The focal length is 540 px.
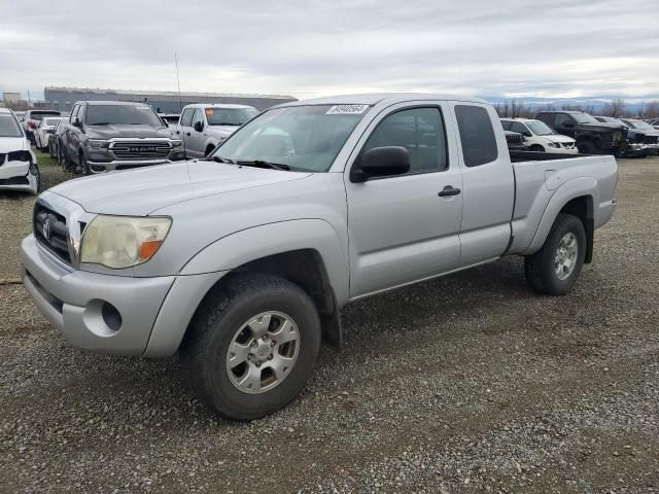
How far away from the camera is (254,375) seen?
120 inches

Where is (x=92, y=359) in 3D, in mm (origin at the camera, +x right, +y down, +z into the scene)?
(-1670, 793, 3795)

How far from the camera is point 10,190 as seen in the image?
1091 centimetres

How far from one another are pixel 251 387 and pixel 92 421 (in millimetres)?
937

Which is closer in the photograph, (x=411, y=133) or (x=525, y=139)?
(x=411, y=133)

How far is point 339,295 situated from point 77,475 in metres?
1.69

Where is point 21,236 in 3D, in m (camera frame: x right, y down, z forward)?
(-4.15, -0.15, 7.27)

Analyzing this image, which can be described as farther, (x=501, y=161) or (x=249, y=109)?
(x=249, y=109)

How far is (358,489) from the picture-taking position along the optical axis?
257cm

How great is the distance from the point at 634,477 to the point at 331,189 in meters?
2.20

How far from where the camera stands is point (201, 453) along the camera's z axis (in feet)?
9.24

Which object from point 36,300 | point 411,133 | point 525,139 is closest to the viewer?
point 36,300

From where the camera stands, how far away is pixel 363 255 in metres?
3.48

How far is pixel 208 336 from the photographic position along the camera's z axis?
2.81m

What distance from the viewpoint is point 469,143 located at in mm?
4215

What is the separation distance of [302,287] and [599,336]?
257 cm

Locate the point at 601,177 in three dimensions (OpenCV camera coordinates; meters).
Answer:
(2.69, -0.69, 5.32)

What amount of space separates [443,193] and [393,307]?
141 centimetres

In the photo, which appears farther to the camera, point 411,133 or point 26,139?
point 26,139

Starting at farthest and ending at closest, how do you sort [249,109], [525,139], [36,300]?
[525,139] → [249,109] → [36,300]

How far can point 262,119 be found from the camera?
4.41 m

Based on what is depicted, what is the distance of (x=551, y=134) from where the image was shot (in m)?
18.1

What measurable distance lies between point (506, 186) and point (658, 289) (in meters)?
2.40
